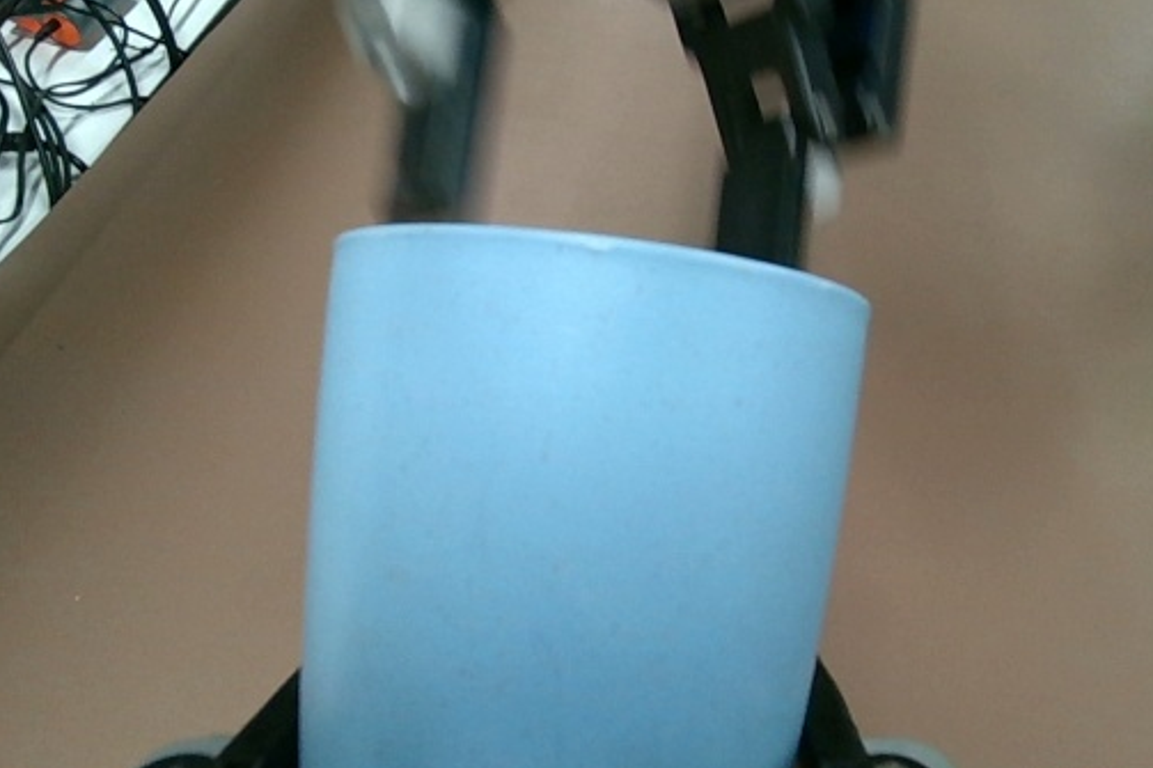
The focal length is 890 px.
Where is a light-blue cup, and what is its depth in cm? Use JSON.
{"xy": [583, 434], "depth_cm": 9.3}
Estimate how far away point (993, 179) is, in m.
0.791
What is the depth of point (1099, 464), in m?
0.606
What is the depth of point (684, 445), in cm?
9.5
